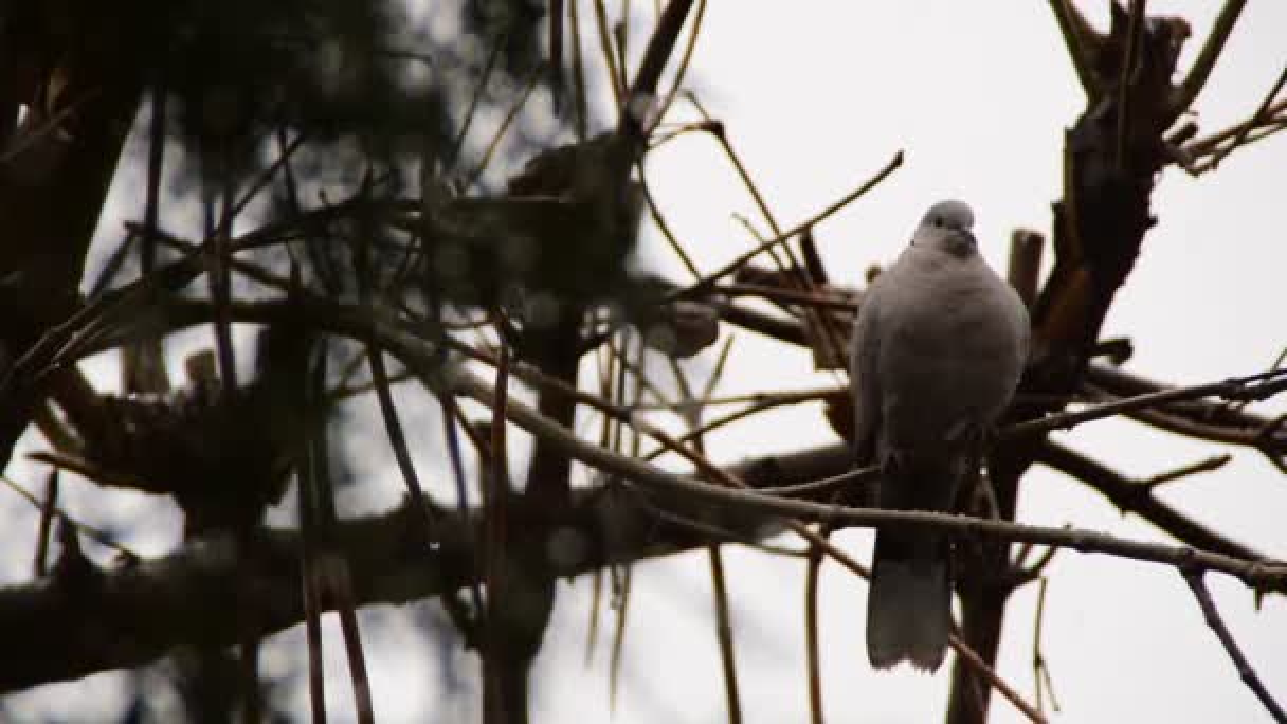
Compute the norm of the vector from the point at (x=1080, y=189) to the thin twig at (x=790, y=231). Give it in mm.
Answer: ~331 mm
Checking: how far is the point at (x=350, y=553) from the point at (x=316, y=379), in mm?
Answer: ~87 mm
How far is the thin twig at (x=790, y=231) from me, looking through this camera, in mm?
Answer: ~1488 mm
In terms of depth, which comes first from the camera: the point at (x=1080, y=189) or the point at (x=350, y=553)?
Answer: The point at (x=350, y=553)
